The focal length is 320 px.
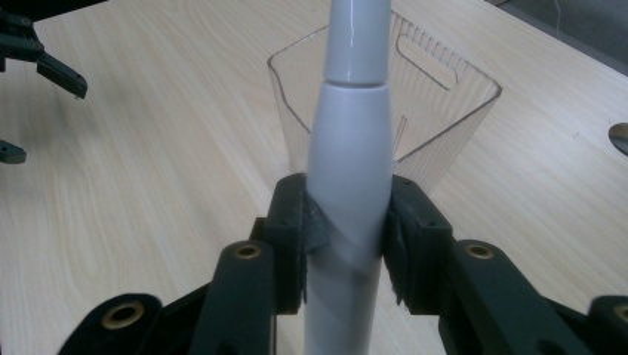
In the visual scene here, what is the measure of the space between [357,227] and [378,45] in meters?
0.046

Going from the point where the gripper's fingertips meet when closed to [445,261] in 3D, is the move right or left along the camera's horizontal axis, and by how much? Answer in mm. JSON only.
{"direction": "right", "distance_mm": 21}

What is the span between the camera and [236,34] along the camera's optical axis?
0.402 meters

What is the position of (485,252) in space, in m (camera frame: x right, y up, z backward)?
(0.038, -0.016, -0.070)

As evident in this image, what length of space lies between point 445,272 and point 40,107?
0.423 metres

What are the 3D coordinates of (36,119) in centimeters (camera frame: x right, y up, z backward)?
(-28.4, 6.0, -32.8)

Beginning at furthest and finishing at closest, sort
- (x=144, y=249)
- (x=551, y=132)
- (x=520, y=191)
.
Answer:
(x=551, y=132) > (x=520, y=191) > (x=144, y=249)

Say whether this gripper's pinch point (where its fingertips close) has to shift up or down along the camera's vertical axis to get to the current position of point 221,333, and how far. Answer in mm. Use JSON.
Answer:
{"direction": "down", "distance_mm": 18}

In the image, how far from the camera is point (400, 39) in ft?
0.726

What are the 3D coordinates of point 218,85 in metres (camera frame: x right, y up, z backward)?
(-0.103, 0.100, -0.350)

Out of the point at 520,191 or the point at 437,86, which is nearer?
the point at 437,86

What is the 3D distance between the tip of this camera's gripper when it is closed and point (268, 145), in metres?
0.198

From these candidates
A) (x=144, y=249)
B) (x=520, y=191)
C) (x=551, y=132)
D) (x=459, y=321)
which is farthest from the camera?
(x=551, y=132)

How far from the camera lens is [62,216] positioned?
0.867 ft

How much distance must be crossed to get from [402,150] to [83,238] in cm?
26.8

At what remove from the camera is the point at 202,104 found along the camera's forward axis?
33.3 centimetres

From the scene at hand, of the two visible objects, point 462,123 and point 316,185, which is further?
point 462,123

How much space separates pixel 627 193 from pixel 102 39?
57.6cm

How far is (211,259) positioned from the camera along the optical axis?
24.1 centimetres

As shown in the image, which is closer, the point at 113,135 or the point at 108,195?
the point at 108,195

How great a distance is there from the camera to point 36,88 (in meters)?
0.353

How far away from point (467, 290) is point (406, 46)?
0.654 feet

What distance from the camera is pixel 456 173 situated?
280 mm

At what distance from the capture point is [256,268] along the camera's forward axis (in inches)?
2.53

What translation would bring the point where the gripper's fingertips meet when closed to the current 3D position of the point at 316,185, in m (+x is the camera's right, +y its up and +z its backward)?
(-0.008, 0.004, 0.025)

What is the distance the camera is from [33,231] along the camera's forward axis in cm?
25.8

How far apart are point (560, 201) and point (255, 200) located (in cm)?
25.1
